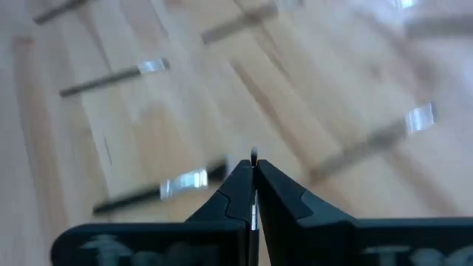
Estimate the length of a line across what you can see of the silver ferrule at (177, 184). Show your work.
Physical size: about 4.8 cm
Edge pixels: (160, 190), (207, 176)
Size in the image = sqrt((207 - 160)^2 + (190 - 176)^2) = 49 px
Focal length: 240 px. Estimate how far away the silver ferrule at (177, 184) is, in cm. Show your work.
Depth = focal length * physical size / size in the image = 240 * 4.8 / 49 = 23.5 cm
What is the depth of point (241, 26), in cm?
30.9
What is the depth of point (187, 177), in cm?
23.7
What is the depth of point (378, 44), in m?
0.27
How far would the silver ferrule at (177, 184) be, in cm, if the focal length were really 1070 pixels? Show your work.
Depth = focal length * physical size / size in the image = 1070 * 4.8 / 49 = 104.8 cm
